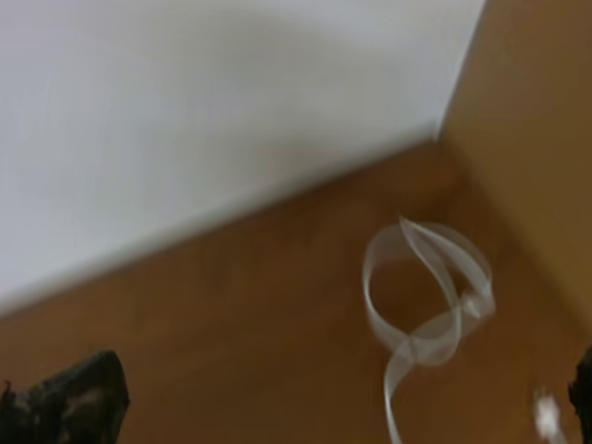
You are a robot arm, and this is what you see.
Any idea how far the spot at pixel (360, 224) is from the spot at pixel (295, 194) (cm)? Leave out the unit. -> 7.0
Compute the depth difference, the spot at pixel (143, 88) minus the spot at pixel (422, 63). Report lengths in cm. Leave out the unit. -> -10.4
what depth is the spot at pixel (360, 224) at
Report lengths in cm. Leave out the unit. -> 42.4
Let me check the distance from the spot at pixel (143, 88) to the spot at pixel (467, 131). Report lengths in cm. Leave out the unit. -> 30.5
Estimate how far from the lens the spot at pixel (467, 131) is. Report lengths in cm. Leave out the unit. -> 44.1
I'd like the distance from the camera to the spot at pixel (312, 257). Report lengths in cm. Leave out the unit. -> 40.9
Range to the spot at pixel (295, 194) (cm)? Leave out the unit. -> 44.1
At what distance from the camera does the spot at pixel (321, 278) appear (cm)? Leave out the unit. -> 39.9
